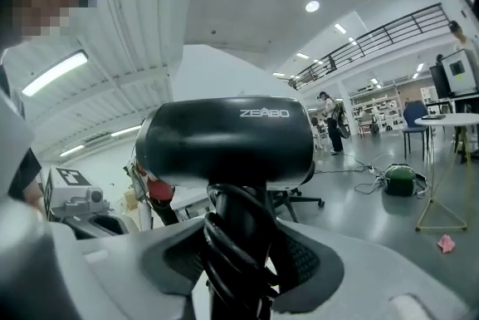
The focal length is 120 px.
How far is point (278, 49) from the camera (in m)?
4.400
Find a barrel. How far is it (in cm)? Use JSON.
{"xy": [226, 142], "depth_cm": 8.3}
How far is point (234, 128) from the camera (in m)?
0.084
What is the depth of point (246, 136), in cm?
8.3
